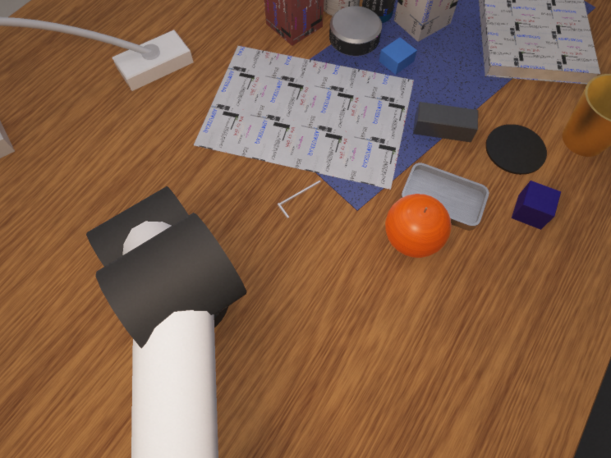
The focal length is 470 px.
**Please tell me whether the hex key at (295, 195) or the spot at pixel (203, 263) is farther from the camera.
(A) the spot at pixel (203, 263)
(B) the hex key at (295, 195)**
B

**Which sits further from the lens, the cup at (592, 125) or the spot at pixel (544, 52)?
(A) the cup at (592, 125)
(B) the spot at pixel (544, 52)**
B

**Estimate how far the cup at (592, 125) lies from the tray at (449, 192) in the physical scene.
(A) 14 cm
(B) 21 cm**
B

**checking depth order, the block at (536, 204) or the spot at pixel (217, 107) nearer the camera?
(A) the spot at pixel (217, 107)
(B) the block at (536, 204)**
B

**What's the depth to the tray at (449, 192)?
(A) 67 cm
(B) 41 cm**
A

